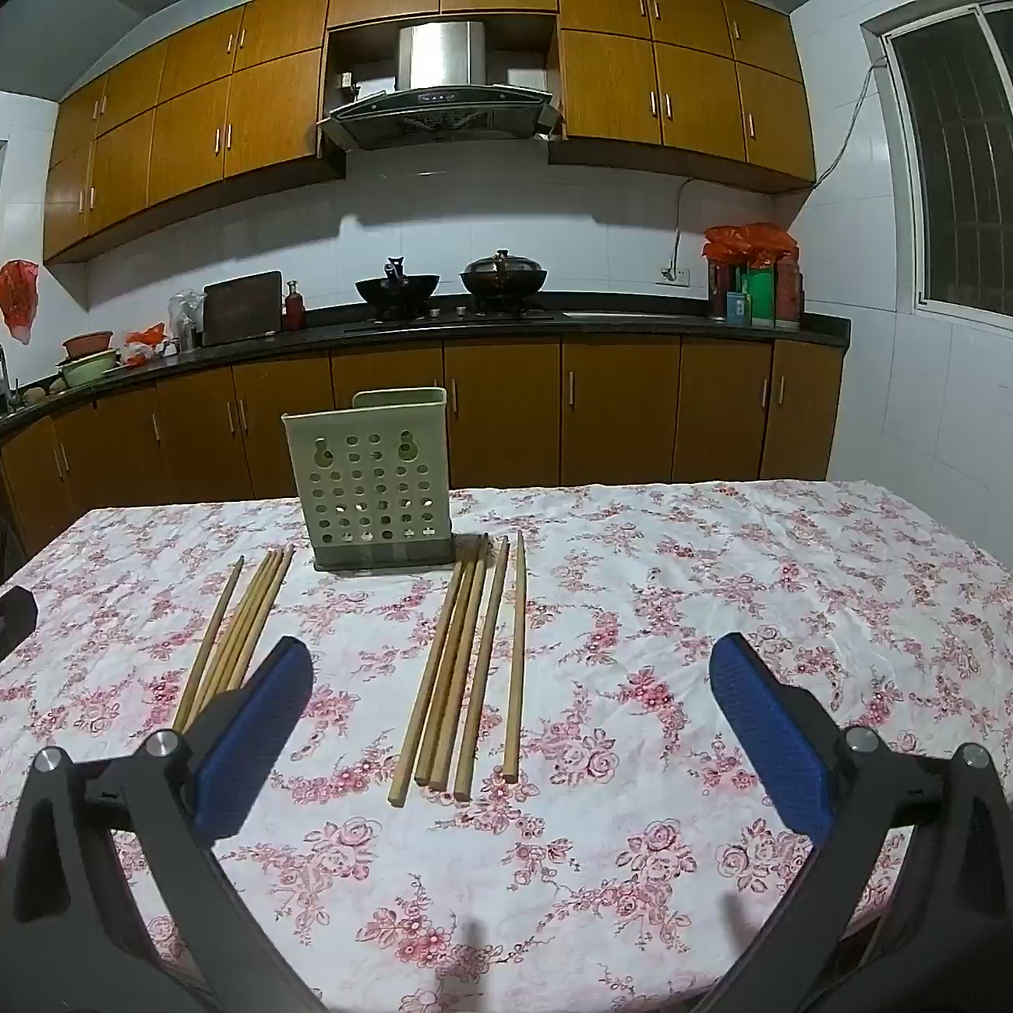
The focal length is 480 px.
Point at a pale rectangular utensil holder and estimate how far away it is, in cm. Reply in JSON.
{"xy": [371, 462], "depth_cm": 37.5}
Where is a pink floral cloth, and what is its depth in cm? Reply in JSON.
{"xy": [605, 880], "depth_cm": 16.6}
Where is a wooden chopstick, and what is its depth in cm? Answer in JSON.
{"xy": [467, 761], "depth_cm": 23.2}
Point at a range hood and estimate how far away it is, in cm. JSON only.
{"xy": [440, 100], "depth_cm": 121.9}
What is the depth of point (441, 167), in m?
1.682
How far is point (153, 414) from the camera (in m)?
1.459
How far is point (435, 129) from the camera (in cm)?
146.9
